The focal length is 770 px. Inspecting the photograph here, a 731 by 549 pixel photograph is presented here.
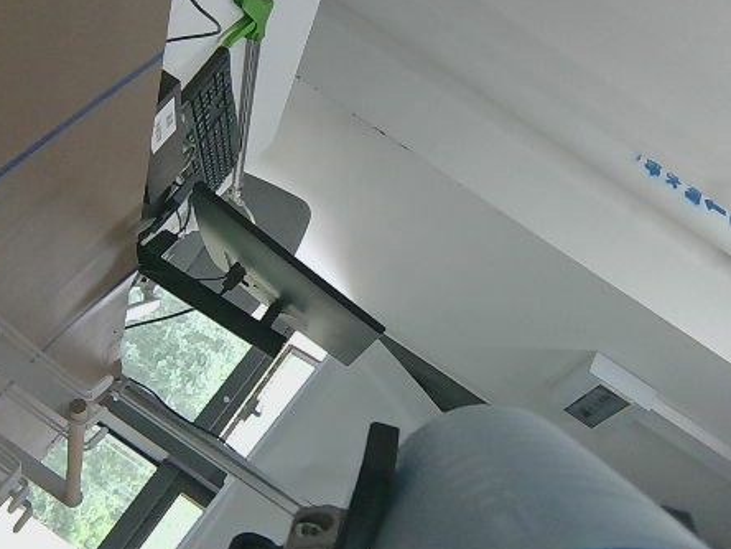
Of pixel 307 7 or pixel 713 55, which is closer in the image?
pixel 307 7

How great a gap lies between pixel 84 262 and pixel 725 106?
2.30 metres

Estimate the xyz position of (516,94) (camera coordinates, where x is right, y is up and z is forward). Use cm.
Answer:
(48.4, 57.8, 246.4)

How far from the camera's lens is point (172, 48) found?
1.01 metres

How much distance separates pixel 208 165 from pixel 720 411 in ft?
6.29

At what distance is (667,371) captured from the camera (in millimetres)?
2493

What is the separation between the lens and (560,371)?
275.3 centimetres

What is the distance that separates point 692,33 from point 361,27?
3.467 ft

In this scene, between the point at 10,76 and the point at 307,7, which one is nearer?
the point at 10,76

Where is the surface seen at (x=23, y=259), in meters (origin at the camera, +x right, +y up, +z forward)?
(-0.340, 0.015, 0.756)

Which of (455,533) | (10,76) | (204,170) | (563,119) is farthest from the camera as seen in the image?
(563,119)

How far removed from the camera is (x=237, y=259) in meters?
1.16

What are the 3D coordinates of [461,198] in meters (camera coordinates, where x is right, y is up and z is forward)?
(0.301, 0.238, 2.402)

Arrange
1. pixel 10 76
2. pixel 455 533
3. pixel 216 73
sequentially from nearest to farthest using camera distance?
pixel 455 533 → pixel 10 76 → pixel 216 73

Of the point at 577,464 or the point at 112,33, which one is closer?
the point at 577,464

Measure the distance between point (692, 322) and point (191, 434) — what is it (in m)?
1.66

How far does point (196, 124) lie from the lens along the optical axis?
122.1 cm

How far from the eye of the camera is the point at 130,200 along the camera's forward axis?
921 millimetres

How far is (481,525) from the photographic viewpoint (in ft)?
0.72

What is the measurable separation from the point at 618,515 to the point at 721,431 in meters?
2.63

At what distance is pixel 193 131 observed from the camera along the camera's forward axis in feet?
4.03

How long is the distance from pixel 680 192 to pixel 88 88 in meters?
2.14

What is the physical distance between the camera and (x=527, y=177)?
2467 mm
